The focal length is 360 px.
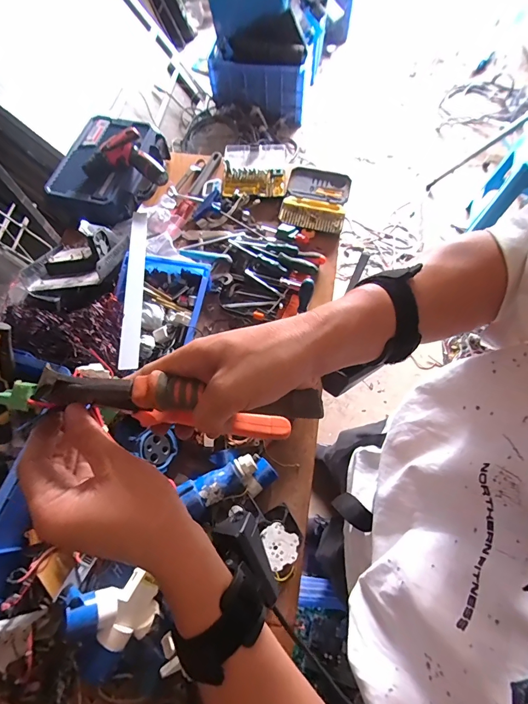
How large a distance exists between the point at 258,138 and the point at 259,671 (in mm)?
2586

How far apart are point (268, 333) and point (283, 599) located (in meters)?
0.684

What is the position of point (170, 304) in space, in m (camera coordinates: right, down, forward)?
(-0.230, -0.117, 0.878)

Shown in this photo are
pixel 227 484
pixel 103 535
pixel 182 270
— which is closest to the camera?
pixel 103 535

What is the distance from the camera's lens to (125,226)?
1.006m

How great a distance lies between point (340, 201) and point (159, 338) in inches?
27.56

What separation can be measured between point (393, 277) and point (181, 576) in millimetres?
249

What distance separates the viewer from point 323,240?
1.026 metres

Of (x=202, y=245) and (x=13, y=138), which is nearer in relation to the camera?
(x=202, y=245)

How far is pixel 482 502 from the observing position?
292 millimetres

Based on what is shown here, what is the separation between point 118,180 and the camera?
1010mm

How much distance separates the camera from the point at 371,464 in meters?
0.546

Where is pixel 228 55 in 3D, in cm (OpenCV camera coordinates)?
(-22.1, -183.4, 219.8)

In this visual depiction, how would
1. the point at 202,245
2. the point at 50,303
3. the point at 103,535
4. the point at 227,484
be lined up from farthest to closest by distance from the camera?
the point at 202,245 > the point at 50,303 > the point at 227,484 > the point at 103,535

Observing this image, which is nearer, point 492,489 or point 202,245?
point 492,489

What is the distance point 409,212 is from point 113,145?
180.2cm

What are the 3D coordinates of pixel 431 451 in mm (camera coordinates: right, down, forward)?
(183, 109, 389)

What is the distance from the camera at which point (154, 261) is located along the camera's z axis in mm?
892

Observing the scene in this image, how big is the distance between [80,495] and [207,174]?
1169 mm

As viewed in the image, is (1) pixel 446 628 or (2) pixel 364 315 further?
(1) pixel 446 628

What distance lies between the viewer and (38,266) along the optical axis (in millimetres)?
880

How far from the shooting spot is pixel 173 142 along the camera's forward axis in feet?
7.530

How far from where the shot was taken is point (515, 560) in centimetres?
24.6
